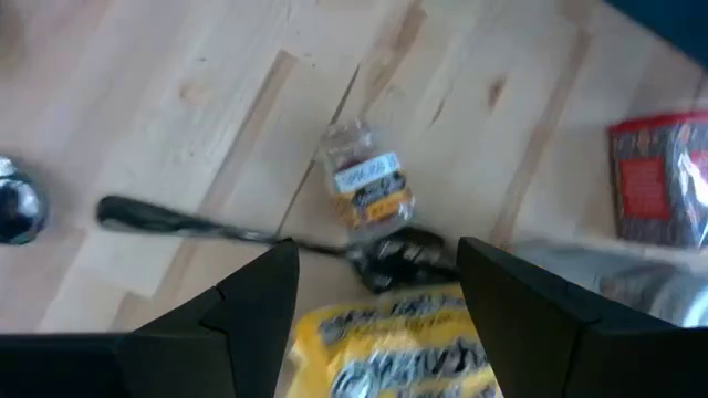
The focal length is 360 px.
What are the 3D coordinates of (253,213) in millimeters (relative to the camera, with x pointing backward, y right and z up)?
(-201, -55, -9)

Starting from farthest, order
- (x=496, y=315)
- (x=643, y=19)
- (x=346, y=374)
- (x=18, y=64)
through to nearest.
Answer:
(x=643, y=19) → (x=18, y=64) → (x=346, y=374) → (x=496, y=315)

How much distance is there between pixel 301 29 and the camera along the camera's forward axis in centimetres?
20.5

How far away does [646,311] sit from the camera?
0.136 meters

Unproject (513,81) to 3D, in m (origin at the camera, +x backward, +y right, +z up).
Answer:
(-0.229, 0.104, 0.074)

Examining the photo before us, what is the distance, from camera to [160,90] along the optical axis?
0.193 meters

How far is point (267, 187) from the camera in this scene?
0.665 feet

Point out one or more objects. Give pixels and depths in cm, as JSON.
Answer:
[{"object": "red packet", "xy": [658, 181], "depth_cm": 20.8}, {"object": "black spoon", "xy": [221, 226], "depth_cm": 19.8}, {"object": "yellow snack packet", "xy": [386, 343], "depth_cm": 15.9}, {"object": "small spice jar", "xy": [365, 189], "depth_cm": 17.3}]

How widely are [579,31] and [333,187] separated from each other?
0.657 feet

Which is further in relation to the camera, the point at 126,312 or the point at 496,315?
the point at 126,312

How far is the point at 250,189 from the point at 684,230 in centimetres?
24.4

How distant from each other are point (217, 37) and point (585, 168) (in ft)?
0.800

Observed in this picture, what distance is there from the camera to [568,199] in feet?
0.776

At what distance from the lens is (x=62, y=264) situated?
0.606 ft

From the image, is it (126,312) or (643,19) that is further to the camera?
(643,19)

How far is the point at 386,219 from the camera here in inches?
6.91

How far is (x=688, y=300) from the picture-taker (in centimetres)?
12.7

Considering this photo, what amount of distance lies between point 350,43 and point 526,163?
133 millimetres
